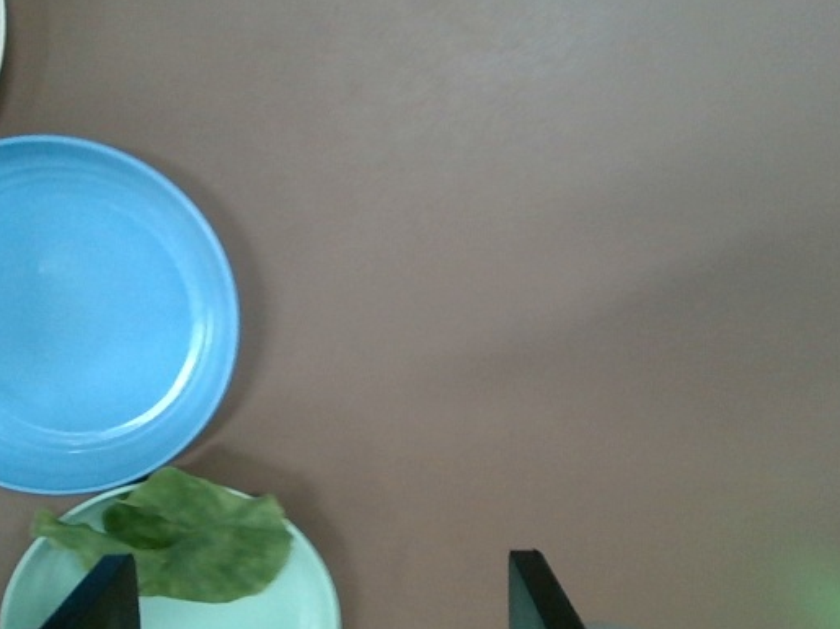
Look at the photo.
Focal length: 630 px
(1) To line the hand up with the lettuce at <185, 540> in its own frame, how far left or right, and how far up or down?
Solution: Move the gripper 9.4 cm to the left and 8.8 cm down.
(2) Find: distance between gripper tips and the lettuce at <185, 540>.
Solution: 23.9 cm, roughly.
